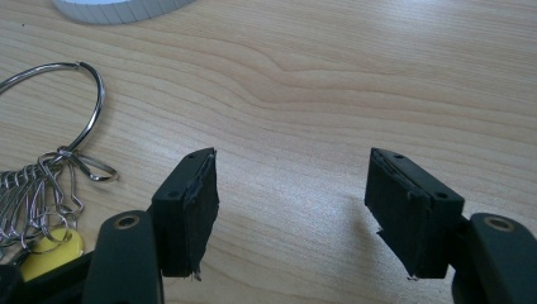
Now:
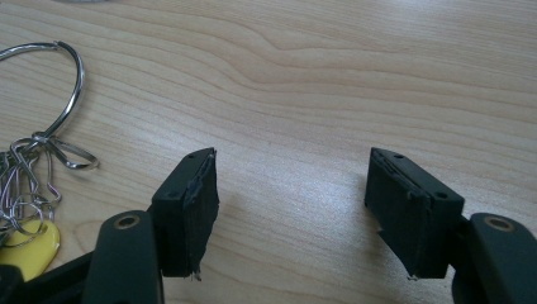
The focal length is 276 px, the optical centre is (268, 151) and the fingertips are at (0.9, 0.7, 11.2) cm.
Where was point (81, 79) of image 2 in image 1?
[102, 97]
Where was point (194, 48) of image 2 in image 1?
[206, 69]
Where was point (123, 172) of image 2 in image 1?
[141, 185]
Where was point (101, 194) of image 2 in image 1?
[121, 205]
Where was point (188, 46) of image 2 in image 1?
[200, 66]
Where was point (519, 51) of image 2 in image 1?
[506, 74]
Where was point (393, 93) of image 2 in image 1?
[391, 112]
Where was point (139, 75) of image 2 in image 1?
[155, 93]
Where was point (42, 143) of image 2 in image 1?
[66, 157]
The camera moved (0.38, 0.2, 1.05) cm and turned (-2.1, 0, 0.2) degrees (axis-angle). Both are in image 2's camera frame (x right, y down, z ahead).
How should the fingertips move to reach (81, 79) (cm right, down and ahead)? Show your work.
Match in image 1: (102, 97)
Lens distortion: small
Without the rotation = (102, 97) rotated by (2.1, 0, -0.2) degrees = (100, 87)
Parallax in x = 100 − 81 = 19 px
Pixels from centre = 100 − 268 = -168 px
Depth = (focal length × move right − pixels from centre × move ahead) ÷ parallax = (276 × 0.38 − (-168) × 1.05) ÷ 19 = (104.88 − (-176.4)) ÷ 19 = 281.28 ÷ 19 = 14.8 cm
Right of the camera = (x − centre x) × depth ÷ focal length = (81 − 268) × 14.8 ÷ 276 = -10.0 cm
Down from the camera = (y − centre y) × depth ÷ focal length = (79 − 151) × 14.8 ÷ 276 = -3.9 cm
From the fingertips = (right, down, depth) − fingertips = (-10.0, -3.9, 14.8) − (0.9, 0.7, 11.2) = (-10.9, -4.6, 3.6) cm
Between the fingers? no
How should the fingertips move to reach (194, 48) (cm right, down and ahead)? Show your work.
Match in image 1: (206, 69)
Lens distortion: small
Without the rotation = (206, 69) rotated by (2.1, 0, -0.2) degrees = (205, 58)
Parallax in x = 205 − 194 = 11 px
Pixels from centre = 205 − 268 = -63 px
Depth = (focal length × move right − pixels from centre × move ahead) ÷ parallax = (276 × 0.38 − (-63) × 1.05) ÷ 11 = (104.88 − (-66.15)) ÷ 11 = 171.03 ÷ 11 = 15.5 cm
Right of the camera = (x − centre x) × depth ÷ focal length = (194 − 268) × 15.5 ÷ 276 = -4.2 cm
Down from the camera = (y − centre y) × depth ÷ focal length = (48 − 151) × 15.5 ÷ 276 = -5.8 cm
From the fingertips = (right, down, depth) − fingertips = (-4.2, -5.8, 15.5) − (0.9, 0.7, 11.2) = (-5.1, -6.5, 4.3) cm
Between the fingers? no
